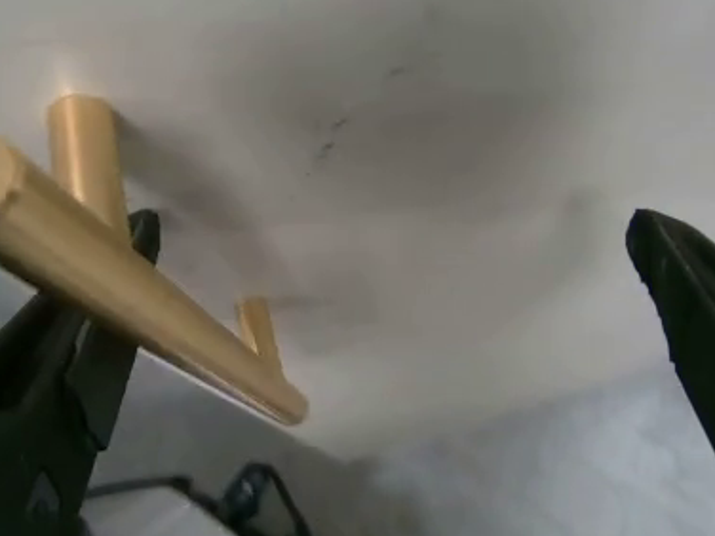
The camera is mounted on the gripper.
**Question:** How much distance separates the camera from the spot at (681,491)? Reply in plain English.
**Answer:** About 0.704 meters from the camera.

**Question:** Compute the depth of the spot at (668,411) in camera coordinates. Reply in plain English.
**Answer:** I'd say 0.738 meters.

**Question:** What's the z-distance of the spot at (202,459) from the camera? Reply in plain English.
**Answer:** Its depth is about 0.791 meters.

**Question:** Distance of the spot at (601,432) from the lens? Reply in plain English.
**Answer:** It's about 0.736 meters away.

